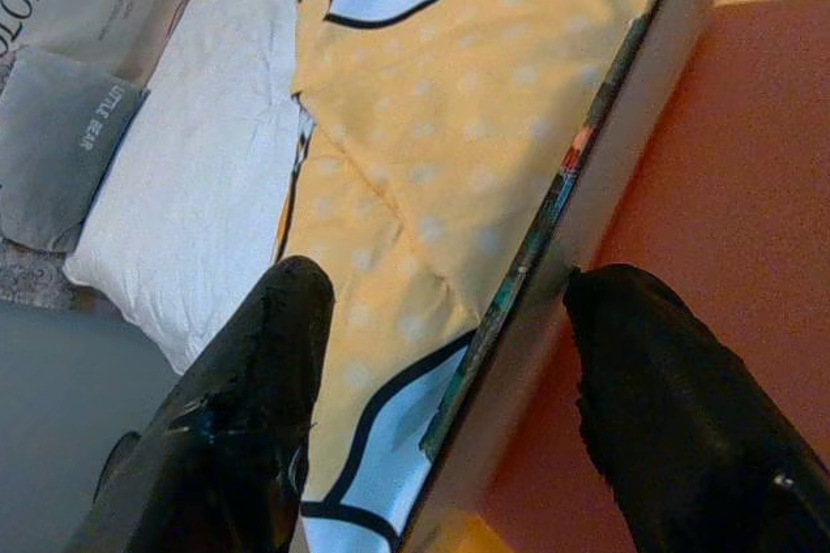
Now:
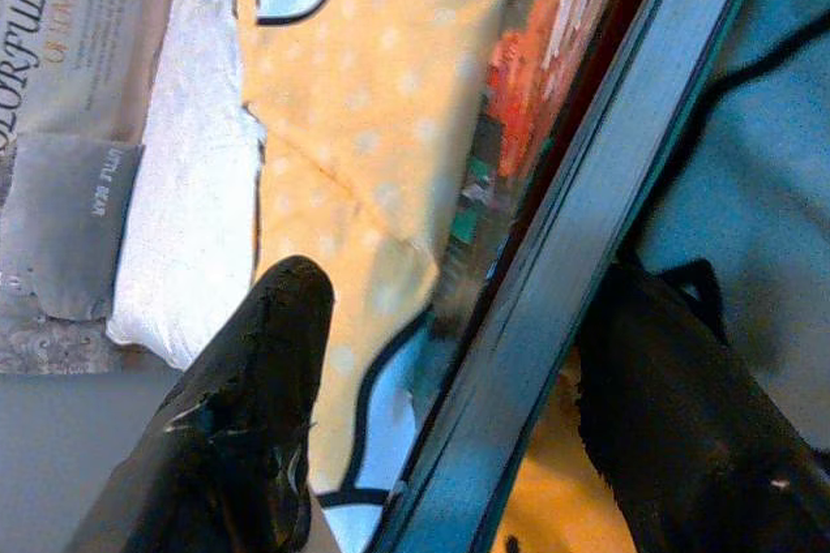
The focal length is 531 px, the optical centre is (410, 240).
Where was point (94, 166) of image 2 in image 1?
[93, 99]
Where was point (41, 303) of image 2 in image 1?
[2, 223]
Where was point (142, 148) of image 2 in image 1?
[147, 93]
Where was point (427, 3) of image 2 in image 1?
[512, 57]
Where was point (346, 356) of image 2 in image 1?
[360, 372]
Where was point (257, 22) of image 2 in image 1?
[325, 17]
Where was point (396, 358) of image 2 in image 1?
[409, 385]
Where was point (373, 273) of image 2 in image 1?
[402, 299]
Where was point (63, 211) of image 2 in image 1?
[50, 136]
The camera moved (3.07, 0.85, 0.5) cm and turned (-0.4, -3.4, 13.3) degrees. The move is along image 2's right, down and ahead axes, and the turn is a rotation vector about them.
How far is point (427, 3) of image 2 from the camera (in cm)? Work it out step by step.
In image 1: (512, 57)
Lens distortion: small
With the camera's turn undone = (512, 57) rotated by (0.4, 3.4, -13.3) degrees = (499, 28)
Disparity in x = 499 - 427 = 72 px
Pixels from centre = 499 - 410 = 89 px
Depth = (focal length · move right - pixels from centre · move ahead) / disparity = (531 · 3.07 - 89 · 0.5) / 72 = (1630.17 - 44.5) / 72 = 1585.67 / 72 = 22.0 cm
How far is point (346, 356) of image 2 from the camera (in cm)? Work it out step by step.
In image 1: (360, 372)
Lens distortion: small
With the camera's turn undone = (360, 372) rotated by (0.4, 3.4, -13.3) degrees = (423, 372)
Disparity in x = 423 - 346 = 77 px
Pixels from centre = 423 - 410 = 13 px
Depth = (focal length · move right - pixels from centre · move ahead) / disparity = (531 · 3.07 - 13 · 0.5) / 77 = (1630.17 - 6.5) / 77 = 1623.67 / 77 = 21.1 cm
